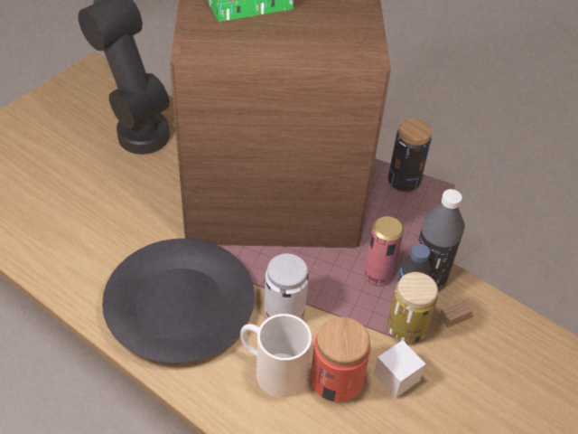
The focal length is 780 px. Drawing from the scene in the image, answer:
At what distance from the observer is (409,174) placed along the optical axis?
150.8cm

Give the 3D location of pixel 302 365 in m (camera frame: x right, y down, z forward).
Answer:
(0.020, 0.227, 1.197)

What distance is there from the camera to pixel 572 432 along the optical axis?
4.040ft

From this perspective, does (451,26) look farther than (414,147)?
Yes

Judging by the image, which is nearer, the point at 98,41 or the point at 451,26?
the point at 98,41

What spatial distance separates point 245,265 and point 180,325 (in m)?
0.169

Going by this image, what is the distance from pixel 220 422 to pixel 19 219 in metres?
0.565

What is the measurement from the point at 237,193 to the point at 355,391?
38.2 centimetres

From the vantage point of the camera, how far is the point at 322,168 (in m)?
1.294

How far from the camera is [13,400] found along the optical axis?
207.2 centimetres

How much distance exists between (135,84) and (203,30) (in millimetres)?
352

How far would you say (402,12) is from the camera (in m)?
3.324

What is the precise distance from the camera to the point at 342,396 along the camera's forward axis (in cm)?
122.8

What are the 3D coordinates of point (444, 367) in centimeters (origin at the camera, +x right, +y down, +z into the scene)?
(25.8, 24.9, 129.8)

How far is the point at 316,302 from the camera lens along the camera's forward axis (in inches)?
53.89

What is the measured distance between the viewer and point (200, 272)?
1.395 meters
